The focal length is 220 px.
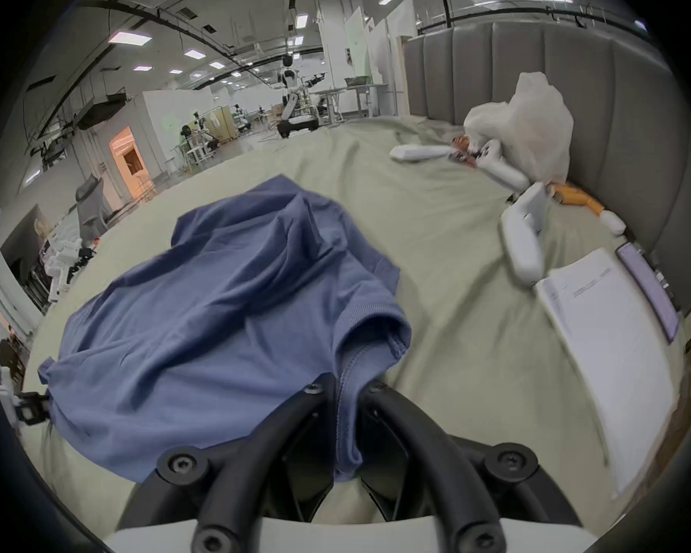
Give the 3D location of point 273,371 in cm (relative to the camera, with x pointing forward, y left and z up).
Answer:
(13.2, 4.8, -6.3)

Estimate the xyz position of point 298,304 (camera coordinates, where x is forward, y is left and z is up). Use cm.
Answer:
(16.4, 3.6, -2.1)

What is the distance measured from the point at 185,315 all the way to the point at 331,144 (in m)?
0.517

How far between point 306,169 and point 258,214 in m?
0.194

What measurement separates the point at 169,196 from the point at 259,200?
25.83 inches

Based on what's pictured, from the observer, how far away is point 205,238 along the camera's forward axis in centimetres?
23.8

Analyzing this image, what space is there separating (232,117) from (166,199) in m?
6.421

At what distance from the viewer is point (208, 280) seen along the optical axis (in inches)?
8.06

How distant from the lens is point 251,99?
4433mm

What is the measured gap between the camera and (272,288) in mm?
173

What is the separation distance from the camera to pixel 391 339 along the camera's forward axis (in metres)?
0.119

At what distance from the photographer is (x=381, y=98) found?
2.890 m

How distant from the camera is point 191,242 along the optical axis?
234 millimetres

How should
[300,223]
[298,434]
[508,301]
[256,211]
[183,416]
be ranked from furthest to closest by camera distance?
[256,211] → [300,223] → [508,301] → [183,416] → [298,434]

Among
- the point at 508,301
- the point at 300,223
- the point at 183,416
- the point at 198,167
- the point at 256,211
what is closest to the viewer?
the point at 183,416

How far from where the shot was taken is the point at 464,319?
137 mm

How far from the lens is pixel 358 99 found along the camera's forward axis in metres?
3.262

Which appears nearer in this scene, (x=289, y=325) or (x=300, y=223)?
(x=289, y=325)

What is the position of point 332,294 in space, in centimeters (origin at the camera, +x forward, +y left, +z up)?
(16.1, 0.9, -1.3)

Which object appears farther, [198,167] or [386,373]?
[198,167]

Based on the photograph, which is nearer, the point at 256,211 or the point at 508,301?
the point at 508,301

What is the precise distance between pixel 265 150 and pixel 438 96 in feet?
2.045

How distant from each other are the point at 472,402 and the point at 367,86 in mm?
3833
